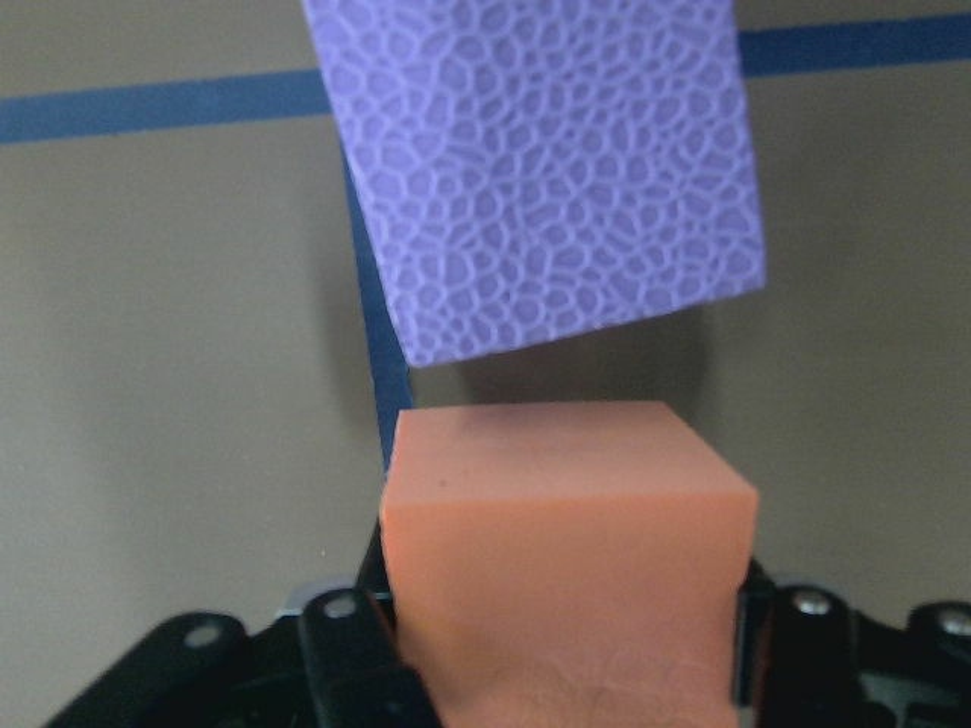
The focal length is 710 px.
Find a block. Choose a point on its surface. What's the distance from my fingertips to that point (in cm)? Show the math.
Where the fingertips would meet: at (549, 533), depth ≈ 15.9 cm
Block: at (568, 542), depth ≈ 11.1 cm
Forward = object depth − fingertip depth = 11.1 − 15.9 = -4.8 cm
Right of the fingertips ≈ 0.0 cm
Down from the fingertips ≈ -1.0 cm
Distance = √(forward² + right² + down²) = √((-4.8)² + 0.0² + (-1.0)²) = 4.9 cm
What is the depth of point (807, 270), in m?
0.173
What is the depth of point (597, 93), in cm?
10.1
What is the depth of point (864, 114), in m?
0.163
